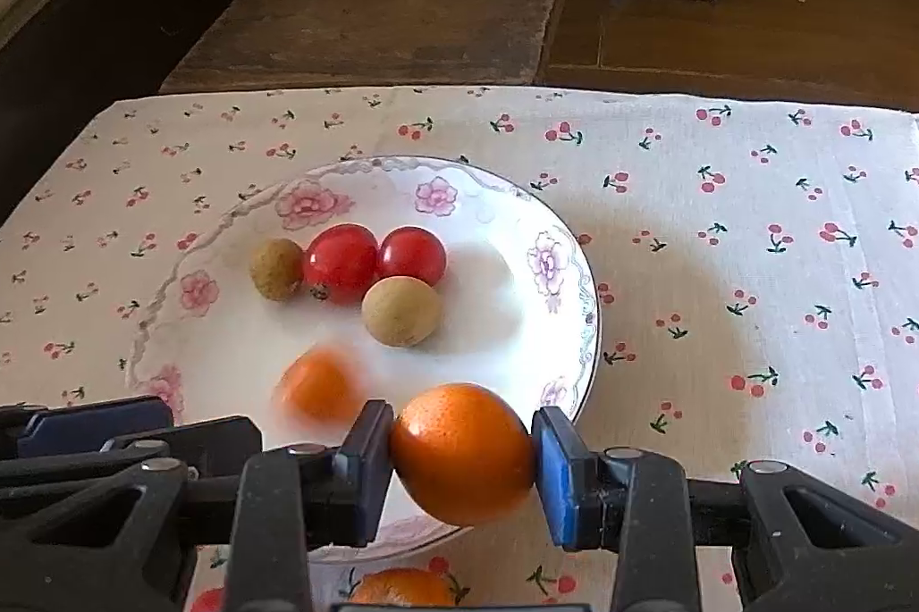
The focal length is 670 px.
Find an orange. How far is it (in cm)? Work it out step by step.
Position in the image: (460, 448)
Edges: (424, 392), (501, 516)
Apparent span = √((501 − 424)² + (516 − 392)²) = 146 px
Physical span ≈ 3.0 cm
Depth = focal length × physical span / apparent span = 670 × 3.0 / 146 = 13.8 cm
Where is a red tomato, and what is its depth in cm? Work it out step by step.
Position in the image: (341, 259)
Edges: (341, 224), (341, 303)
Apparent span = 303 − 224 = 79 px
Physical span ≈ 3.3 cm
Depth = focal length × physical span / apparent span = 670 × 3.3 / 79 = 28.0 cm
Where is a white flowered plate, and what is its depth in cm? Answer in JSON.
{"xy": [520, 299], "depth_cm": 26.9}
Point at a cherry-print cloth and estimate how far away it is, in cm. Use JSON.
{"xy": [818, 287], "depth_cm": 25.8}
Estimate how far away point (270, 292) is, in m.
0.28
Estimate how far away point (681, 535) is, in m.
0.07
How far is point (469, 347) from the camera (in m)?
0.26
